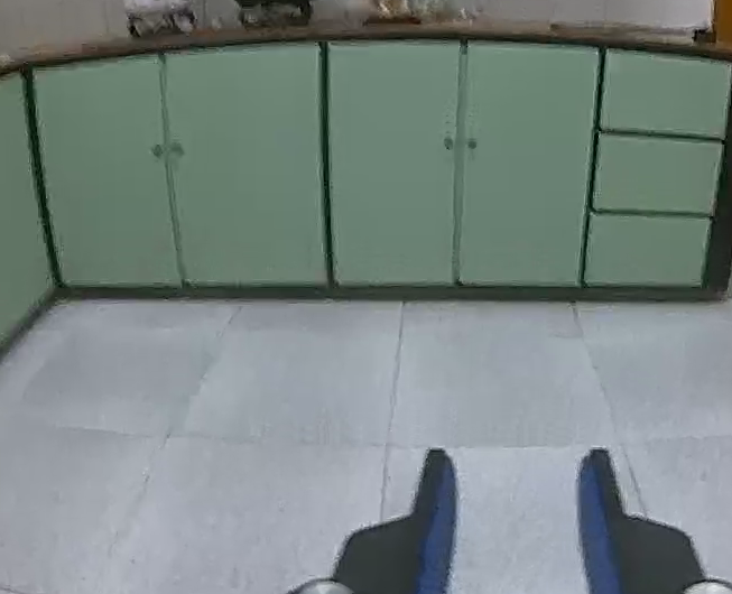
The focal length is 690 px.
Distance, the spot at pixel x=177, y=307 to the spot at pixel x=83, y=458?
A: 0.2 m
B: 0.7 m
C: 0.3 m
B
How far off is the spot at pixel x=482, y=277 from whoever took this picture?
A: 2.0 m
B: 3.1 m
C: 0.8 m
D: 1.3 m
A
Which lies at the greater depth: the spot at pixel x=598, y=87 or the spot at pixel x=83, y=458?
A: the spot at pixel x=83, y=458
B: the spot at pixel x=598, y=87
B
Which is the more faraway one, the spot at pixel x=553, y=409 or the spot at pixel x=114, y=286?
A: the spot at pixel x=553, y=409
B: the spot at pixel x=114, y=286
B
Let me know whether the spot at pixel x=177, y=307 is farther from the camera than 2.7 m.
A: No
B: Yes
A
